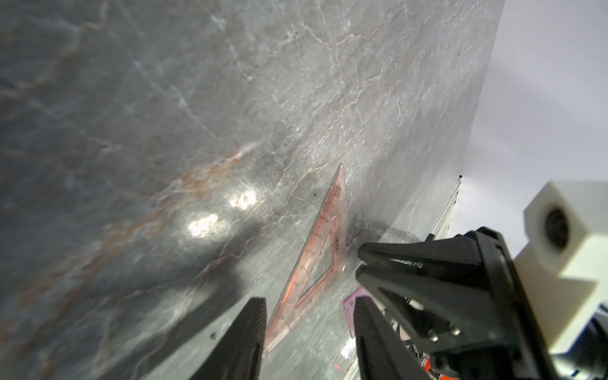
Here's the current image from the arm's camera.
Q1. The brown triangle: still ahead of the fingertips after they advance 0.05 m in the direction they face? (yes/no)
A1. no

Q2. To get my fingers lined up with the brown triangle, which way and how far do I move sideways, in m? Leave out the unit. Use signs: + is right.
A2. -0.004

